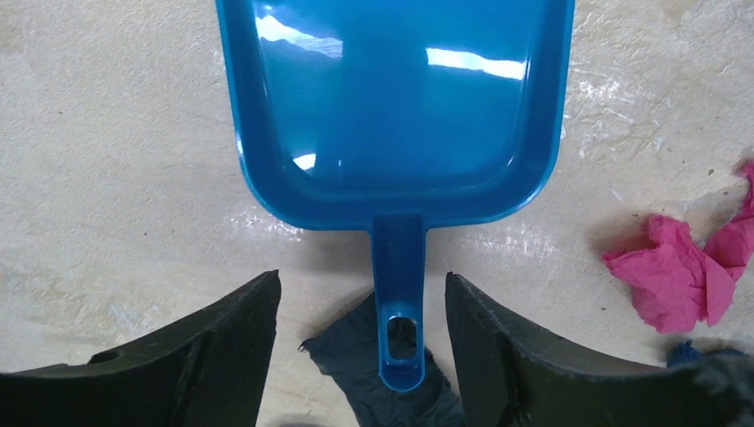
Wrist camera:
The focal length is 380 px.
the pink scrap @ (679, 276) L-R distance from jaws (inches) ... 5 to the right
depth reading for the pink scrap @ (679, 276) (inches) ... 6
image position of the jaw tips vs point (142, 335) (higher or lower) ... higher
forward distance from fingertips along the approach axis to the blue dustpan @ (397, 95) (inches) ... 2
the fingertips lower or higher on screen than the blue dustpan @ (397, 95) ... lower
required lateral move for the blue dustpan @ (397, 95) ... right
